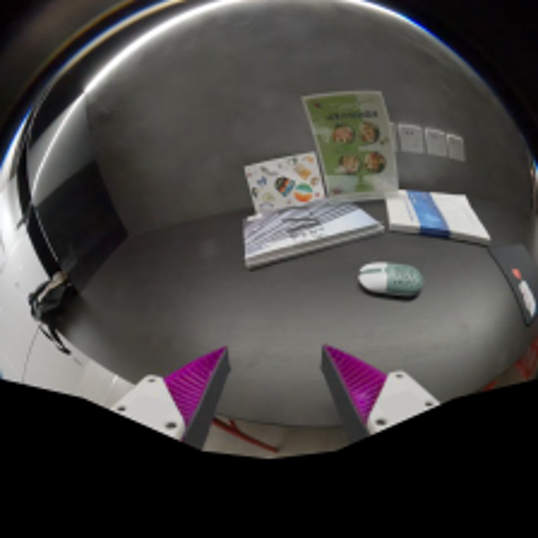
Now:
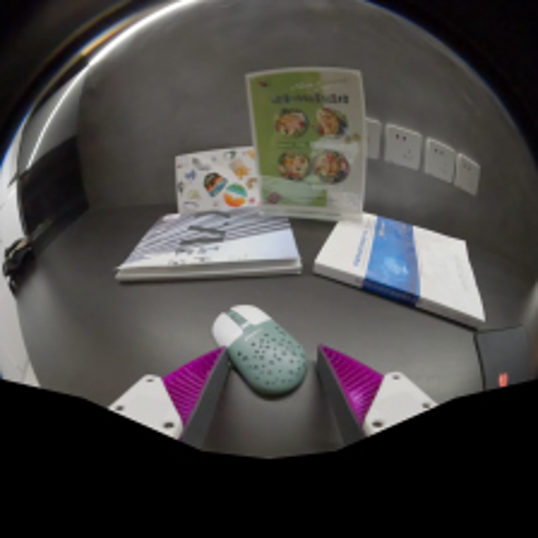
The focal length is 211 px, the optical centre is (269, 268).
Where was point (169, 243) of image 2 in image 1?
[276, 234]
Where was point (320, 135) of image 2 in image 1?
[364, 141]
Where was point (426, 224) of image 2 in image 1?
[436, 188]
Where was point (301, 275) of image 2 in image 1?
[384, 233]
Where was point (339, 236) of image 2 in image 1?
[393, 206]
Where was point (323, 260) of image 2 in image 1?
[394, 221]
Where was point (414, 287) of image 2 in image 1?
[446, 226]
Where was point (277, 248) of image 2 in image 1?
[362, 220]
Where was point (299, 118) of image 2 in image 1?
[348, 130]
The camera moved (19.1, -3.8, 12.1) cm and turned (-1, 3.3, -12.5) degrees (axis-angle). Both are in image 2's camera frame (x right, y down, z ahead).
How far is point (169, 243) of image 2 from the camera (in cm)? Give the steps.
Match in image 1: (276, 234)
Lens distortion: too large to triangulate
Depth by eye ~ 34.9 cm
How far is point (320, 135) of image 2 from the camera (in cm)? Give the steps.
Match in image 1: (364, 141)
Lens distortion: too large to triangulate
Depth by eye ~ 31.0 cm
